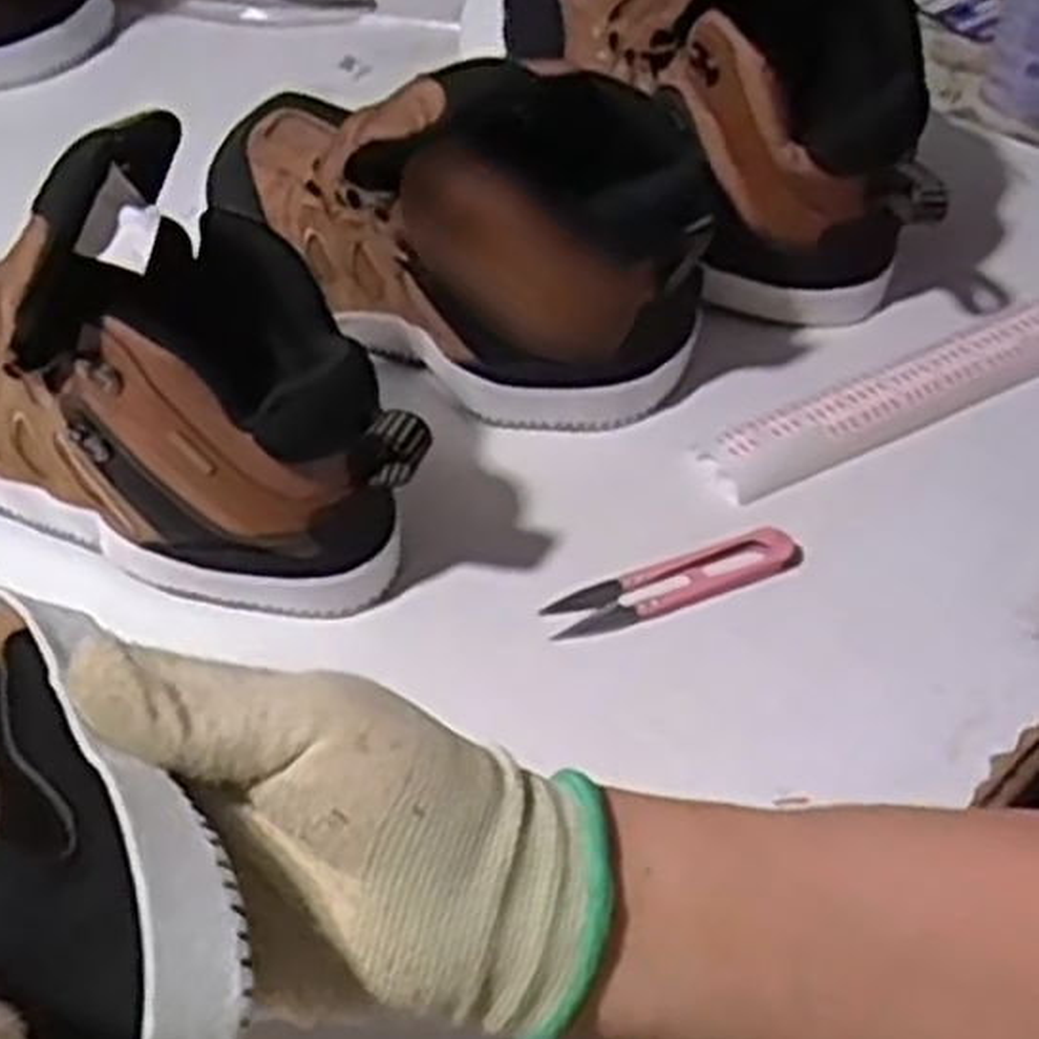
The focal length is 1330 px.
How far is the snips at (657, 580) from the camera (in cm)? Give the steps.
Endpoints: (551, 636), (801, 550)
Real span ≈ 10.4 cm
Span in pixels = √((801 - 551)² + (636 - 550)²) = 264 px
Distance from the camera = focal length · real span / span in pixels = 1330 · 10.4 / 264 = 52.4 cm
